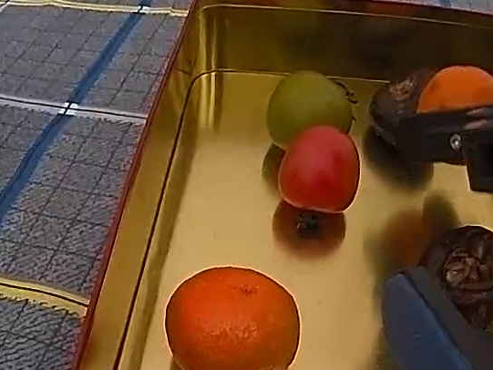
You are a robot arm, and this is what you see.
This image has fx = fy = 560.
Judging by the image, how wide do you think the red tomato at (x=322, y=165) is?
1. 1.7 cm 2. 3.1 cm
2
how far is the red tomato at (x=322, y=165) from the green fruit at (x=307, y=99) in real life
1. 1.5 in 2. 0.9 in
1
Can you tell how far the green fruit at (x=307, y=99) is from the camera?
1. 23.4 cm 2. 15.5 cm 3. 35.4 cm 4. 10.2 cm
1
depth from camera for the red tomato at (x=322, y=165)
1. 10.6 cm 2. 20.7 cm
2
